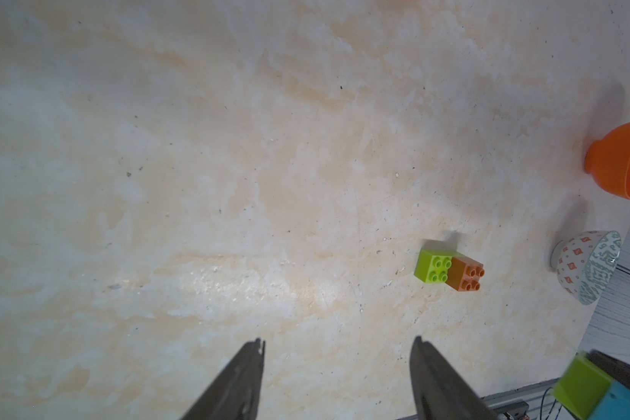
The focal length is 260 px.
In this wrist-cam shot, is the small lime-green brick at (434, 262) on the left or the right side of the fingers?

right

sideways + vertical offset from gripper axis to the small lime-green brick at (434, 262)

right: 11.7 cm; down: 9.6 cm

